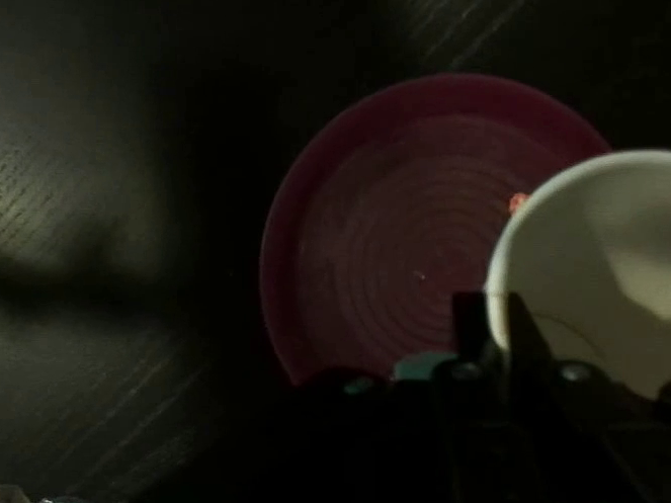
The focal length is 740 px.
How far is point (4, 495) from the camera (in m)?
0.362
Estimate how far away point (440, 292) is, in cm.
36.7
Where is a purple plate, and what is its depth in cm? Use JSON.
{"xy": [404, 180], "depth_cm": 36.2}
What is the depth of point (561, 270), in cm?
18.1
